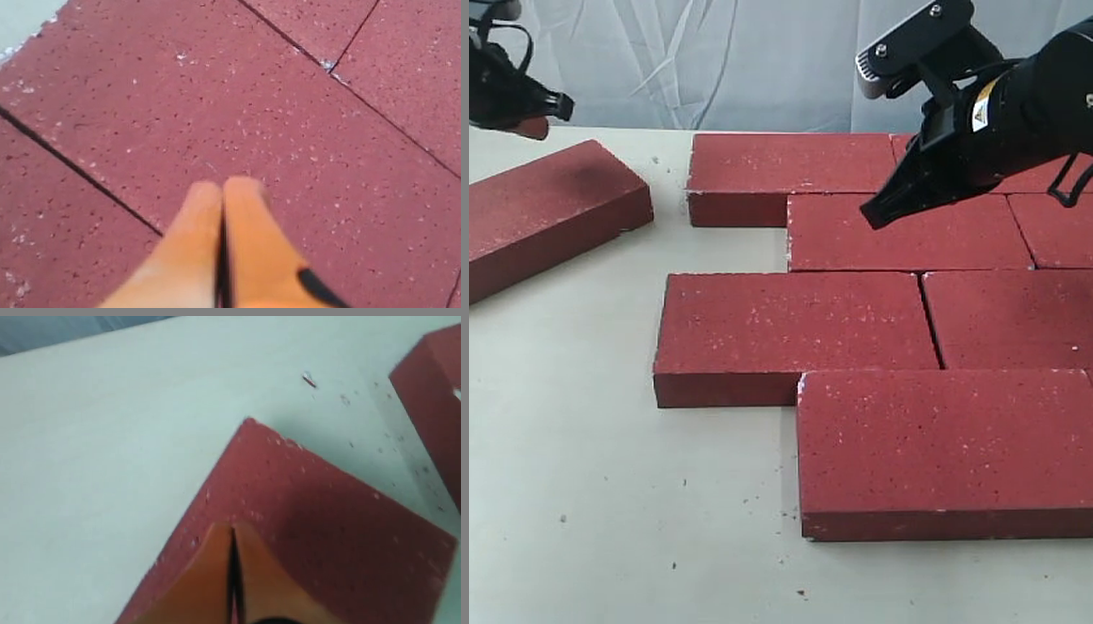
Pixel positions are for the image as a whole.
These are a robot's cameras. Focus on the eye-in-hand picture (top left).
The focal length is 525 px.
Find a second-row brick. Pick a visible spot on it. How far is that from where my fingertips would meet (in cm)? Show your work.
Where the fingertips would meet: at (226, 220), depth ≈ 12.0 cm
Second-row brick: at (240, 114), depth ≈ 25.7 cm
Ahead = object depth - fingertip depth = 25.7 - 12.0 = 13.7 cm
Right of the fingertips ≈ 0.6 cm
Down from the fingertips ≈ -1.5 cm
Total distance = sqrt(ahead^2 + right^2 + down^2) = sqrt(13.7^2 + 0.6^2 + (-1.5)^2) = 13.8 cm
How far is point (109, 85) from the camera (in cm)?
24.3
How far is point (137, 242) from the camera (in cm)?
22.3
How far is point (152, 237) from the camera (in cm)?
22.6
